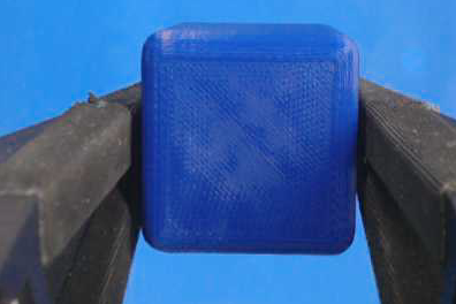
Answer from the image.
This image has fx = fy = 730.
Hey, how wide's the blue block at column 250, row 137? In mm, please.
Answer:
~38 millimeters.
